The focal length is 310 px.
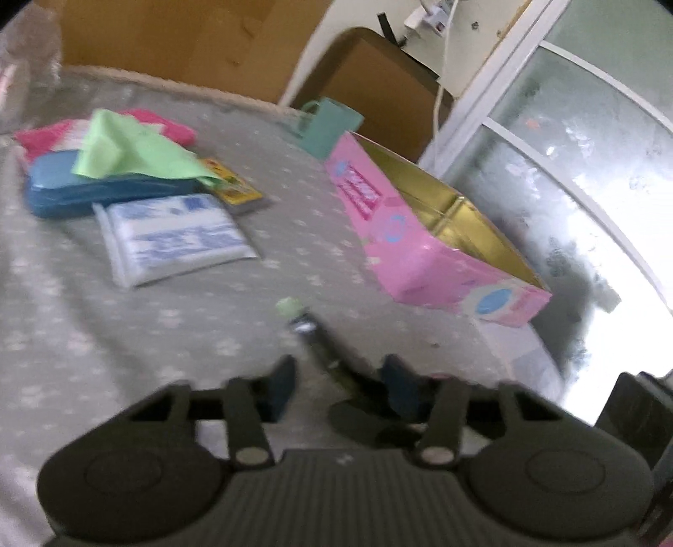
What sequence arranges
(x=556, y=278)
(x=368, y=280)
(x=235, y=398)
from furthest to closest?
1. (x=556, y=278)
2. (x=368, y=280)
3. (x=235, y=398)

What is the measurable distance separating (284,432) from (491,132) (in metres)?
0.713

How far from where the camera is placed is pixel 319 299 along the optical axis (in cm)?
22.7

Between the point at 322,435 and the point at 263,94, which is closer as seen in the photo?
the point at 322,435

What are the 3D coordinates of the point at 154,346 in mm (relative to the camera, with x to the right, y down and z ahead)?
(-95, 29, 134)

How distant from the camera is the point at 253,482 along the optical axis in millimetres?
50

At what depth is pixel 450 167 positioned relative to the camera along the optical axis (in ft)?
2.215

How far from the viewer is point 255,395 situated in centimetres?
9.8

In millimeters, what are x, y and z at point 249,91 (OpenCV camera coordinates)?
(-152, -315, 414)

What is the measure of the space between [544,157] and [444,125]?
0.840ft

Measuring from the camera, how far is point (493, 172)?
596 millimetres

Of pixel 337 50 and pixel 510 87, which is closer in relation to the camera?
pixel 337 50

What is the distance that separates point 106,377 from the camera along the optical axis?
4.22 inches

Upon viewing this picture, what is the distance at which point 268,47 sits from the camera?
36.3cm

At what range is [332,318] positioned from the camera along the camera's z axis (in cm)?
22.1

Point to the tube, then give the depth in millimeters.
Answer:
(320, 341), 182 millimeters

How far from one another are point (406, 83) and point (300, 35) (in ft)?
0.755

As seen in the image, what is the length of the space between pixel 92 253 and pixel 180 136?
6.33 inches
